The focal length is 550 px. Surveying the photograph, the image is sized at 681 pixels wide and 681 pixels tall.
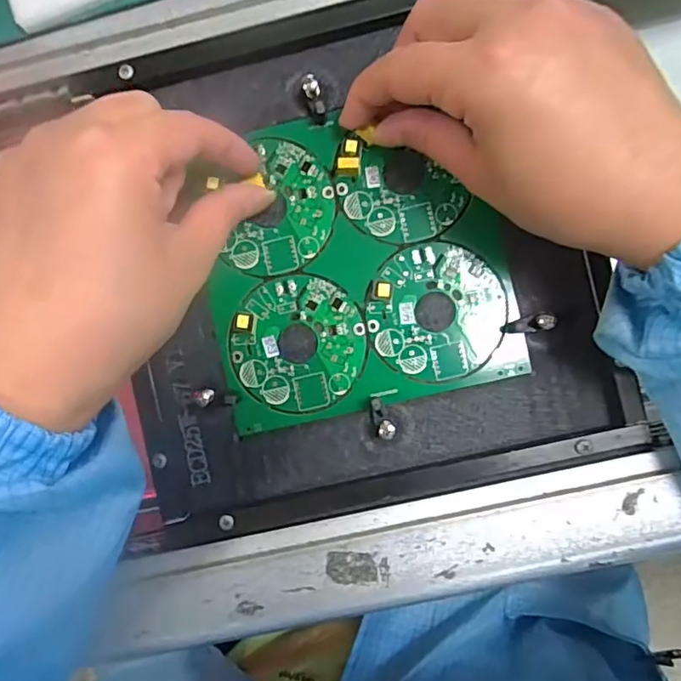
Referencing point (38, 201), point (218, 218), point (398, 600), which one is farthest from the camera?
point (398, 600)

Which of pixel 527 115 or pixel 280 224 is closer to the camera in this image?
pixel 527 115

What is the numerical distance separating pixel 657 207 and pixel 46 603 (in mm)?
271

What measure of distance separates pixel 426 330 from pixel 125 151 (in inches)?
5.99

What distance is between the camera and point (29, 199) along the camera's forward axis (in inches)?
7.37

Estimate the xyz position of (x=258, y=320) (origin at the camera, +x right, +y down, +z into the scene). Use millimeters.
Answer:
(-40, -10, 270)

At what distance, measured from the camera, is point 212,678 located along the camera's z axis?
37.0cm

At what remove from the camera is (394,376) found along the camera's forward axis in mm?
269

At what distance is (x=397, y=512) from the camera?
26.3cm

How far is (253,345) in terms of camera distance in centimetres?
27.1

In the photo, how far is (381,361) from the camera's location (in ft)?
0.883

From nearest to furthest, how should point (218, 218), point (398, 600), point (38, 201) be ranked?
point (38, 201)
point (218, 218)
point (398, 600)

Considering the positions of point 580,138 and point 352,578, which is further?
point 352,578

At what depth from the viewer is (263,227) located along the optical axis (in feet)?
0.893

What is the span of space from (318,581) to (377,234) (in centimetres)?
16.9

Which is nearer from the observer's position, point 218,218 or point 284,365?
point 218,218

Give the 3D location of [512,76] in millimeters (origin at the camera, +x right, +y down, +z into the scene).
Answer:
(58, -89, 188)

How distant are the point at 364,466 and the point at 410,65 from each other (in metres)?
0.175

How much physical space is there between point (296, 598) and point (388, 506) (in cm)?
6.2

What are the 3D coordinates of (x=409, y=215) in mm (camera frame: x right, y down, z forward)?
(33, -61, 269)

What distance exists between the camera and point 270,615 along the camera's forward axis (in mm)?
260

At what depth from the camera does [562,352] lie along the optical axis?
10.40 inches

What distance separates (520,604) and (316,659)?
14.8cm
